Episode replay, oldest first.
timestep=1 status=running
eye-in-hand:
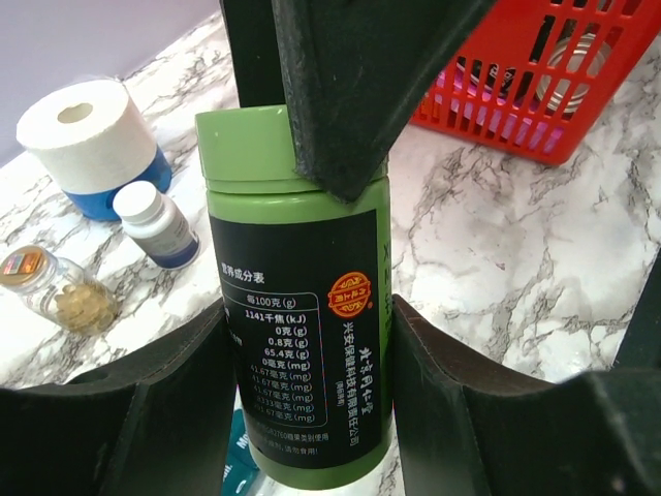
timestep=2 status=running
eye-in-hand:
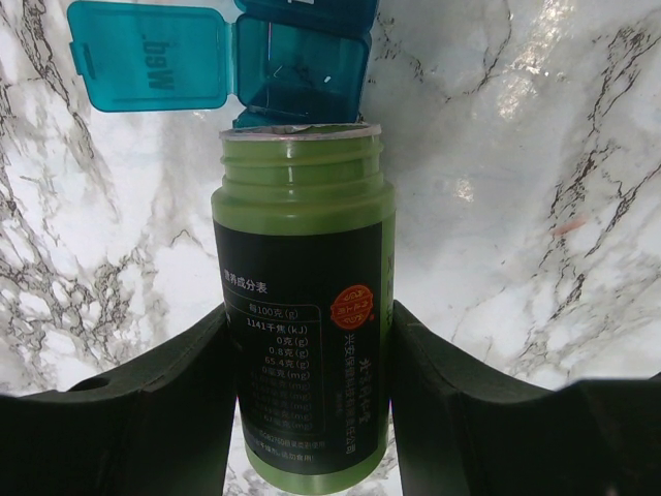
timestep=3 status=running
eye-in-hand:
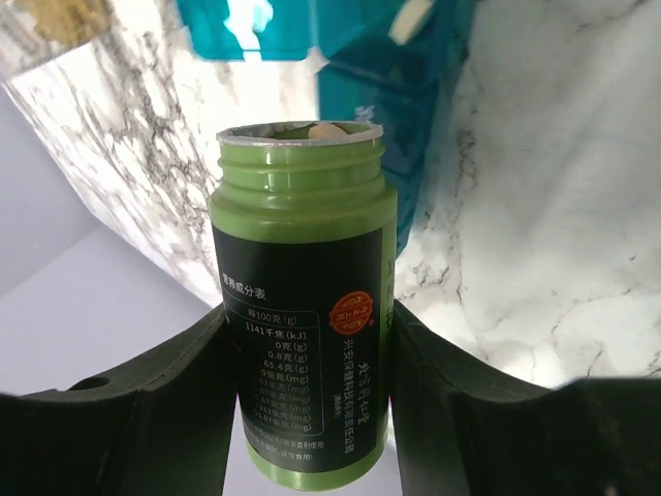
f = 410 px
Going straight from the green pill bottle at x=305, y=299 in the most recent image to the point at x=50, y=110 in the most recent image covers 46.0 centimeters.
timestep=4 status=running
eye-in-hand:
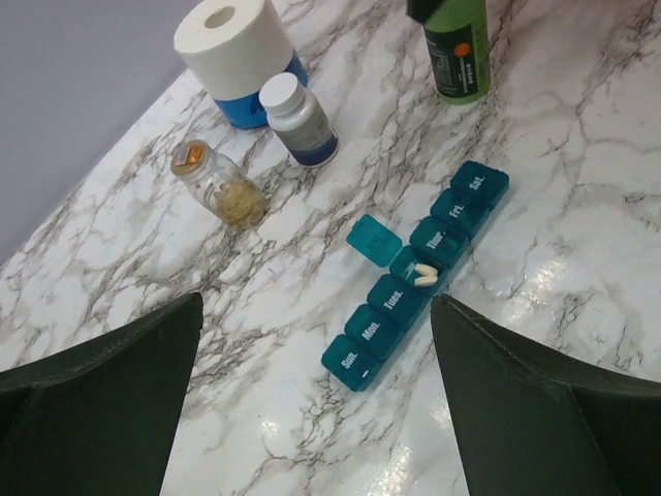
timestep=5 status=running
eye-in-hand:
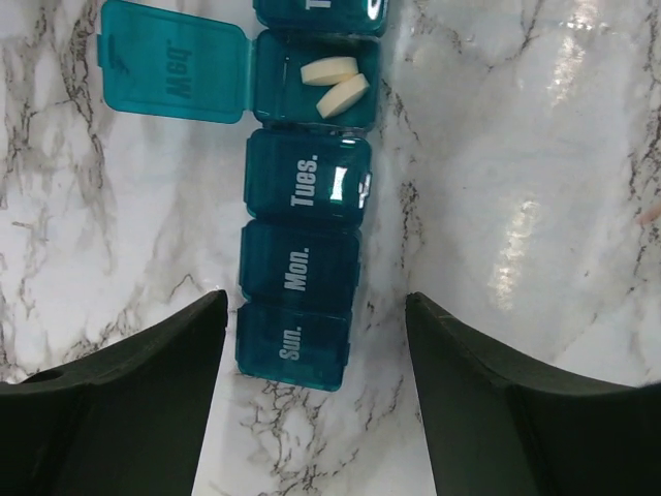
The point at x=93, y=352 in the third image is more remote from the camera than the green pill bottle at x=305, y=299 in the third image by 49.1 centimeters.
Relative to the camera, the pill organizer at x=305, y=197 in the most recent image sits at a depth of 12.7 centimeters.
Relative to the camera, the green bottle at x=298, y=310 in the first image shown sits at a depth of 9.7 centimeters.
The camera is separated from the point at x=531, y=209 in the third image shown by 14.5 centimeters.
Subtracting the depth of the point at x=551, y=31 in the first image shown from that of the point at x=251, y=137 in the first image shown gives -21.9 centimeters.
